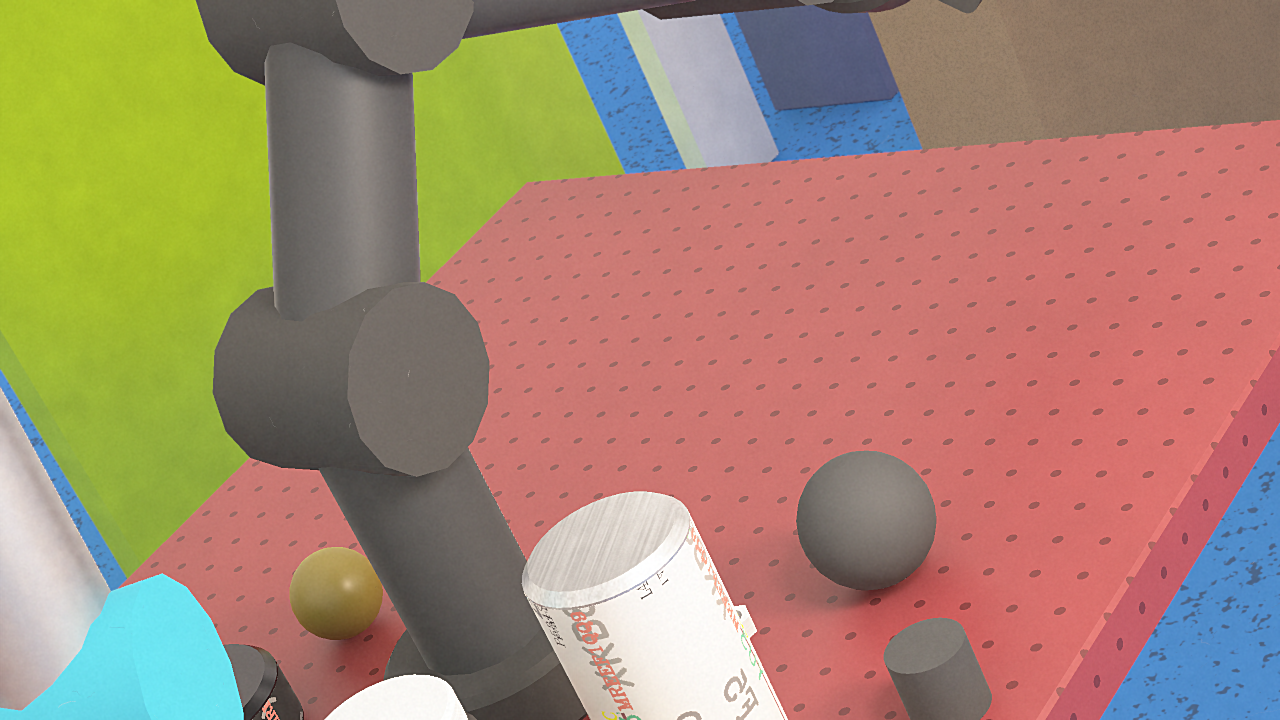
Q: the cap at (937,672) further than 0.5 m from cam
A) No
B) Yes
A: B
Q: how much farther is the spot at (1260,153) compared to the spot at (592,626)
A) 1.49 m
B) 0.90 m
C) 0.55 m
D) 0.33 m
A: D
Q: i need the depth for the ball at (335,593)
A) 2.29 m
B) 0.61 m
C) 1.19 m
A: C
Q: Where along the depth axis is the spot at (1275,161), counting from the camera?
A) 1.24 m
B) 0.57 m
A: A
